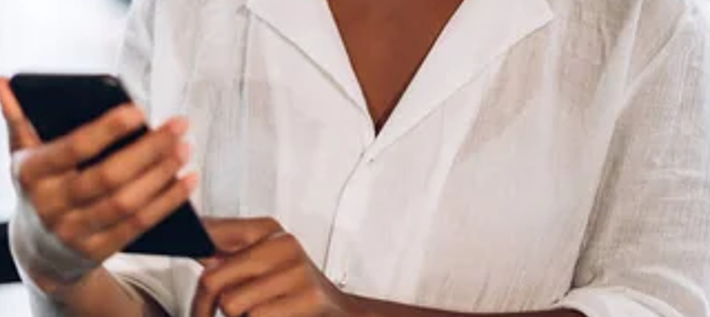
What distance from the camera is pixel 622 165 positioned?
1.17 meters

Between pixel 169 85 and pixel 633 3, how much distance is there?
0.35 m

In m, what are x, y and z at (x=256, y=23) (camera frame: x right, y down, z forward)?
(-0.07, -0.10, 1.24)

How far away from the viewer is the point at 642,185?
3.76 feet

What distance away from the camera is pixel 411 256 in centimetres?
117

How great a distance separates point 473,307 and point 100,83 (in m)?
0.38

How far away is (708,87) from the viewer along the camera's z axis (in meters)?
1.17

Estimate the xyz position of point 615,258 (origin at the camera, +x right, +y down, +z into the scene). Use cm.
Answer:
(18, 7, 116)

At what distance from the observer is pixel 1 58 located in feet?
6.87

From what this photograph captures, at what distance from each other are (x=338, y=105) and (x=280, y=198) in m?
0.08

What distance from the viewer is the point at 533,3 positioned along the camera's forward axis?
120cm

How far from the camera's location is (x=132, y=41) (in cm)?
128

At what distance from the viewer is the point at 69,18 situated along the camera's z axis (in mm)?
1925

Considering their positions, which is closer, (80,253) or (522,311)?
(80,253)

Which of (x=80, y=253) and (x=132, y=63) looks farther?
(x=132, y=63)

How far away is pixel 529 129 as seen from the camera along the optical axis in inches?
46.5

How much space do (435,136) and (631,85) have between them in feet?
0.46

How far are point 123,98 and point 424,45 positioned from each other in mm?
373

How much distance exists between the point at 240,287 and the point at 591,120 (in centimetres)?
33

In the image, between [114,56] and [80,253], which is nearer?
[80,253]

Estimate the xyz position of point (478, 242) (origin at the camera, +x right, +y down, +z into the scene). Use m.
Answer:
(0.09, 0.06, 1.17)
